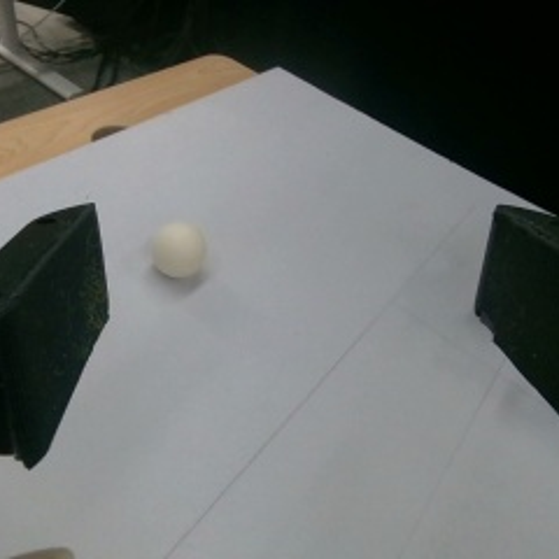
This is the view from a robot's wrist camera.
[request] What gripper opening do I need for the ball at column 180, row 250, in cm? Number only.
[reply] 3.5
